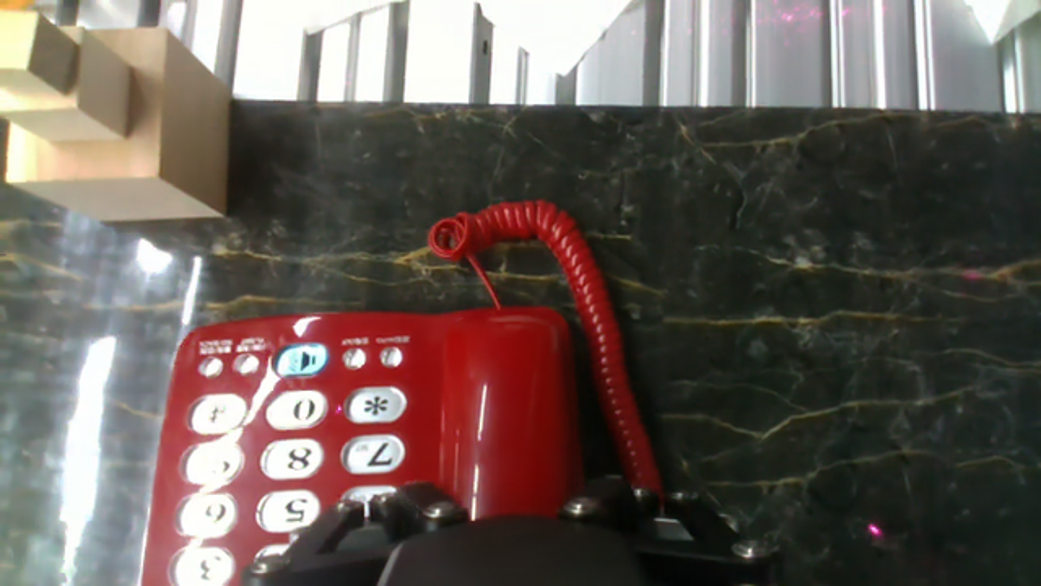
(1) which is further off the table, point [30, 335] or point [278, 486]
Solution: point [278, 486]
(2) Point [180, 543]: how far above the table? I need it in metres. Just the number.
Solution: 0.041
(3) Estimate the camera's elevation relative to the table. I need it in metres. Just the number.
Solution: 0.313
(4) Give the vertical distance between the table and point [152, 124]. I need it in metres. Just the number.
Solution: 0.060
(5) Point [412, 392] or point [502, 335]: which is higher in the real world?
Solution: point [502, 335]
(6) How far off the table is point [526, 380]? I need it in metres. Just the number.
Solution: 0.056
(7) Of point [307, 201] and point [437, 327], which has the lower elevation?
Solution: point [307, 201]
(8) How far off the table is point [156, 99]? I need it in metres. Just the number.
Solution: 0.059
